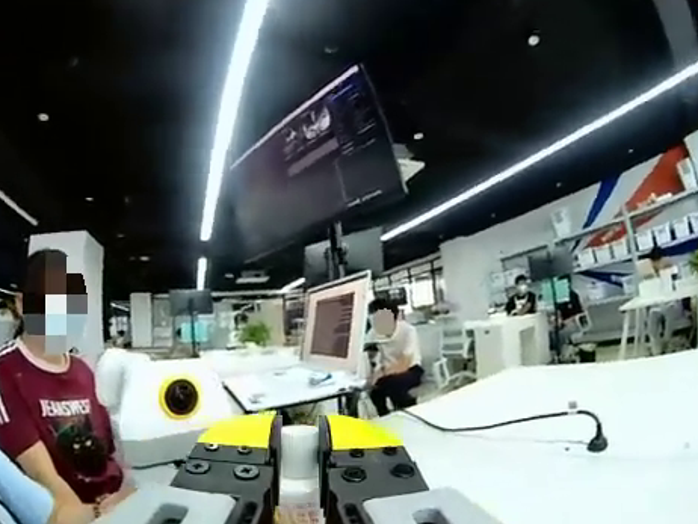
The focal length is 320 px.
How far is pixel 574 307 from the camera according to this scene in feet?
11.17

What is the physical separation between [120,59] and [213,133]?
101.8 cm

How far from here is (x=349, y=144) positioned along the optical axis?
2.325 feet

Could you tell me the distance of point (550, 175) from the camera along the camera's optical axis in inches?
157.63

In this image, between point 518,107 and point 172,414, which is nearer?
point 172,414

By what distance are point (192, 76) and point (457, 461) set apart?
257.9 centimetres

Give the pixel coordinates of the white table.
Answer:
(670, 467)

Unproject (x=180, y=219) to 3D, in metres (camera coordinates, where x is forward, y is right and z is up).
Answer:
(3.917, -2.288, 0.600)

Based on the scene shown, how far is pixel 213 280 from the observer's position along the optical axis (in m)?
5.32

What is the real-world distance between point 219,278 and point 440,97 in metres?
4.59

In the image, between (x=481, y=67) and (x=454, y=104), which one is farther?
(x=454, y=104)

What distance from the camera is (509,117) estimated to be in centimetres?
288.8

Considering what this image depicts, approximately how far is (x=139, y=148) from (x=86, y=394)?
9.096 ft

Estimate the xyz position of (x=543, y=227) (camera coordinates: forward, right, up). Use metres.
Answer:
(4.596, 3.262, 0.583)

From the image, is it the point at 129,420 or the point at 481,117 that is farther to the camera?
the point at 481,117

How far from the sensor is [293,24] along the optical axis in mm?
1729

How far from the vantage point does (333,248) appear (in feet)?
2.99

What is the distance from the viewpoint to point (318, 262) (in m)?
2.15
